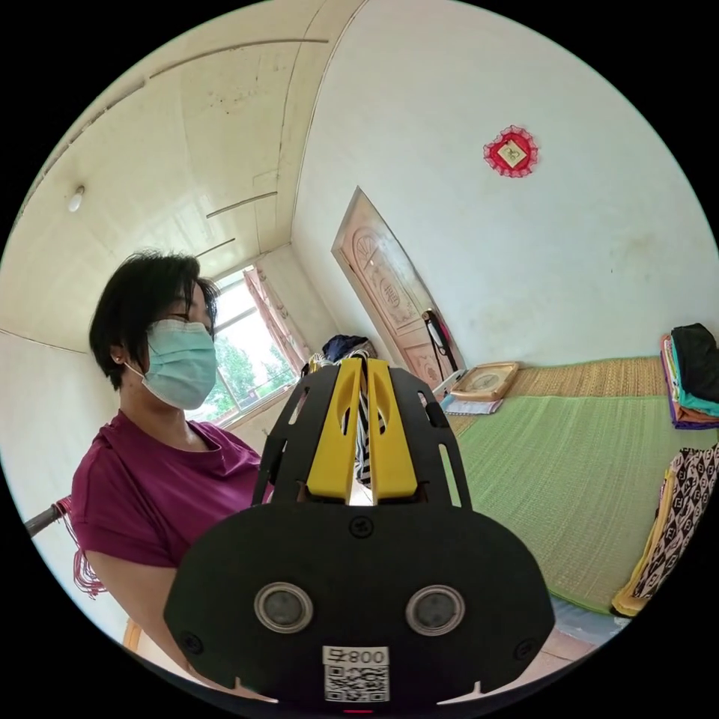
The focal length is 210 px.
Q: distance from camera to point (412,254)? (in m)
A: about 1.5 m
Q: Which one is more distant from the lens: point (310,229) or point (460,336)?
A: point (310,229)
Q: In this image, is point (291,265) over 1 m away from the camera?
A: yes
